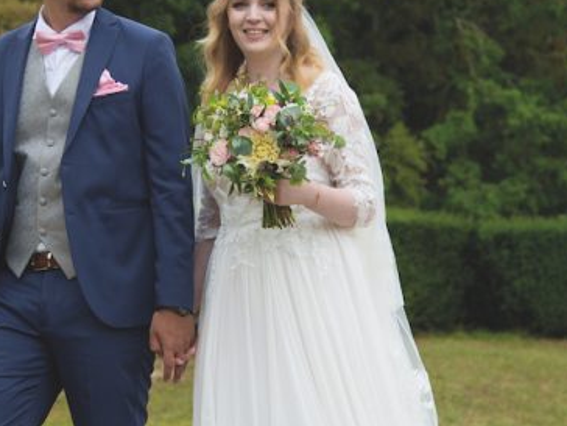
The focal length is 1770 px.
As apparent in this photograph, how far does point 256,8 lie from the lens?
22.0 ft

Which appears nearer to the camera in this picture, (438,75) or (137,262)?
(137,262)

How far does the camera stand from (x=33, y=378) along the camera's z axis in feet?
18.8

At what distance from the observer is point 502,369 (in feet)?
79.9

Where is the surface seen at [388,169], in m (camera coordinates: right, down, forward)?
(2.03, -0.84, 34.17)

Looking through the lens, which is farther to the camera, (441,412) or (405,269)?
(405,269)

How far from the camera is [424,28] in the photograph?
39.2 metres

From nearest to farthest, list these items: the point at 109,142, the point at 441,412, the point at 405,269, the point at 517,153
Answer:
the point at 109,142 < the point at 441,412 < the point at 405,269 < the point at 517,153

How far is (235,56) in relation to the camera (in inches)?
276

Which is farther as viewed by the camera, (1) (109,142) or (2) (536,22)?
(2) (536,22)

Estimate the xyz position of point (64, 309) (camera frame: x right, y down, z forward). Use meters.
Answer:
(-0.71, 0.31, 5.73)

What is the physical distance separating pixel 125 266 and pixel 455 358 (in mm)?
19390

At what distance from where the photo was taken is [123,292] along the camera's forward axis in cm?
577

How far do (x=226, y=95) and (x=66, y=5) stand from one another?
79 cm

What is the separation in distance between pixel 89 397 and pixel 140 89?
40.7 inches

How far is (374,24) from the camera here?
38044mm

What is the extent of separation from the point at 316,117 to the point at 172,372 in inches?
49.2

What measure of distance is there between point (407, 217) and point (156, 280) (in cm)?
2191

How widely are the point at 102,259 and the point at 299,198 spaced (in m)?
0.98

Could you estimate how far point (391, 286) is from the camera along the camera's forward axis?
6.89 meters

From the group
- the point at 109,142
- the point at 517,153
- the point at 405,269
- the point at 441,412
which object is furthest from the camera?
the point at 517,153

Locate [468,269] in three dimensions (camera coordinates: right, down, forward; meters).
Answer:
(2.94, 0.89, 28.33)

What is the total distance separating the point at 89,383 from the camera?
5759 millimetres
